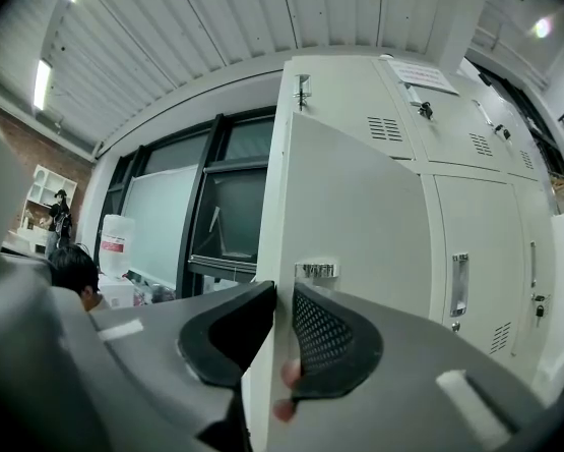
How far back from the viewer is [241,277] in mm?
989

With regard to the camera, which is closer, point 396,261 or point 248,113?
point 396,261

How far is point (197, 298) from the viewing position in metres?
0.07

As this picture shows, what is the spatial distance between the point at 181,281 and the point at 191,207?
596 mm

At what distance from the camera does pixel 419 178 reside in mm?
204

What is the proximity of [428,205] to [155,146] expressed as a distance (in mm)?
2981

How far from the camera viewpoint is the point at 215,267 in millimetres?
1050

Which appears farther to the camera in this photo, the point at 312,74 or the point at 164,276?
the point at 164,276

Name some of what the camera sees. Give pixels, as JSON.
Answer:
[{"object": "door", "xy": [369, 221]}]

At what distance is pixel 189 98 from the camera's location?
1.21 m

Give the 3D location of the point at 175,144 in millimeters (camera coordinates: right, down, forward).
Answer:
(-1491, -1101, 1716)

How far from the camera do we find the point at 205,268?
3.514 feet

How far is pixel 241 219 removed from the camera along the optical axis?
1.25m

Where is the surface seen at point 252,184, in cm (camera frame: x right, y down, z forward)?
(-24.6, -33.9, 123.1)

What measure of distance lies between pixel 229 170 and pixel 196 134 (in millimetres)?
1008

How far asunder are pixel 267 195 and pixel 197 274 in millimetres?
1256

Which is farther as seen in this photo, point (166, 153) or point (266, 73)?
point (166, 153)

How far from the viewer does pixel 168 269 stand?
128.2cm
